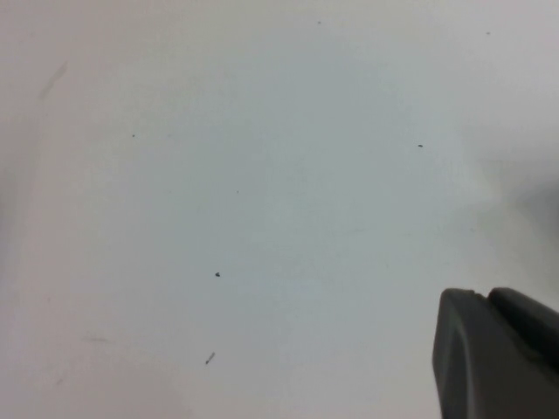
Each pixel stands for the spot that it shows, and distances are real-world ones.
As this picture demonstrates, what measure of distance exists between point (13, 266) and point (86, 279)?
5.4 centimetres

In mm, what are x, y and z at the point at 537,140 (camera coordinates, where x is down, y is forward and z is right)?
(-48, 351, 168)

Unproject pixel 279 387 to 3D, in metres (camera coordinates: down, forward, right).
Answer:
(0.086, 0.264, -0.001)

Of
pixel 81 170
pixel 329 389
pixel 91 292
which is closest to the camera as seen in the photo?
pixel 329 389

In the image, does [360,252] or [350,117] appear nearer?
[360,252]

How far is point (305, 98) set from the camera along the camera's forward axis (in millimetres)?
420

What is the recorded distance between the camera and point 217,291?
30.8 centimetres

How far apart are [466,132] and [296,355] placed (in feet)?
0.65

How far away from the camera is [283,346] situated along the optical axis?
10.97 inches

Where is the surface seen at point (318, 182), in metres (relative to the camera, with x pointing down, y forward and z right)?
(-0.022, 0.356, 0.025)

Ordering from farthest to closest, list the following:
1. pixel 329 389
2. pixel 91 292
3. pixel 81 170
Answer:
pixel 81 170
pixel 91 292
pixel 329 389

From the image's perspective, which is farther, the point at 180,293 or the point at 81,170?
the point at 81,170

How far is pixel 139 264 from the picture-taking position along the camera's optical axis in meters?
0.33

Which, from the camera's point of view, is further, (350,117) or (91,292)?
(350,117)

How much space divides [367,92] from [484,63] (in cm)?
9.2

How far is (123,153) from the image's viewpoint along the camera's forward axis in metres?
0.40

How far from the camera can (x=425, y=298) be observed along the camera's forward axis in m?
0.28

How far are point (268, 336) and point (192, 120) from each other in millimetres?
202

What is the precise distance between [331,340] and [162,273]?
0.367ft

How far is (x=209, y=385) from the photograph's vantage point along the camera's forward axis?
0.27 metres

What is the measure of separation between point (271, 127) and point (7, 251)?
0.20 meters

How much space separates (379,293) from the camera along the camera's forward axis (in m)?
0.29

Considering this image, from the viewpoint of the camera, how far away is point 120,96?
444 mm
